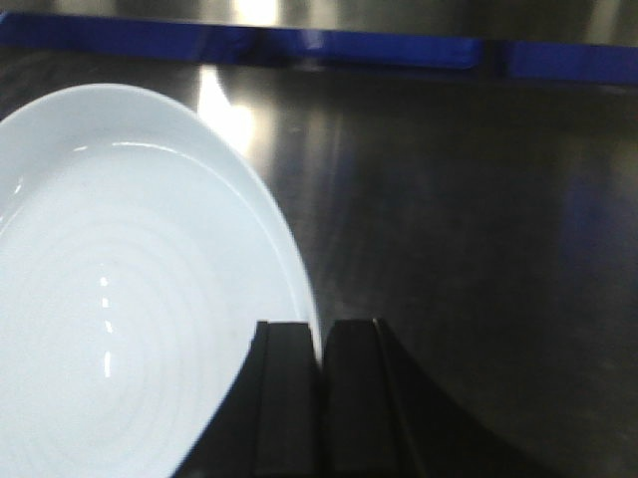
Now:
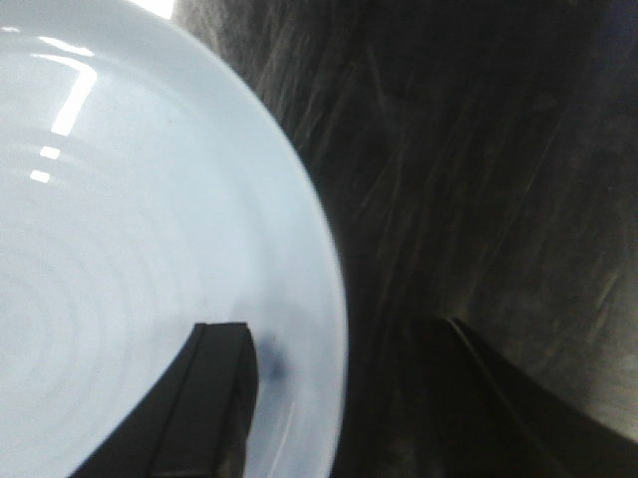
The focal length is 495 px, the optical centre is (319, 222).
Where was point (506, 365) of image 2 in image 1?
on the gripper
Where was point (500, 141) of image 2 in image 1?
[398, 324]
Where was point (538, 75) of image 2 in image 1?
[412, 291]
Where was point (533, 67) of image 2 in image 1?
[410, 288]
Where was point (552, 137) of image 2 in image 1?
[422, 320]
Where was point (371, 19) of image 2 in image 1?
[334, 272]
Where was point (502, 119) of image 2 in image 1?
[398, 313]
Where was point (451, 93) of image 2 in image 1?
[373, 303]
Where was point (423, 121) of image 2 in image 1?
[361, 317]
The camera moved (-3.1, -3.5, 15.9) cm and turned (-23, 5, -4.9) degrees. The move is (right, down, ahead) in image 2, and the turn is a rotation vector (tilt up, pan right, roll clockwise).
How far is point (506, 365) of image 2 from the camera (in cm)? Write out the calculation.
Match in image 1: it moves with the camera, so can't triangulate
Depth ≈ 8.9 cm
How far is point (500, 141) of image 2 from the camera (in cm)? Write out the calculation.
Match in image 1: (398, 324)
Lens distortion: small
Corrected for the turn = (398, 324) rotated by (23, -5, 4.9) degrees = (353, 127)
Parallax in x = 353 - 500 = -147 px
Pixels from centre = 353 - 319 = 34 px
Depth = (focal length × move right - pixels from centre × move ahead) / parallax = (495 × (-3.1) - 34 × 15.9) / (-147) = (-1534.5 - 540.6) / (-147) = -2075.1 / (-147) = 14.1 cm
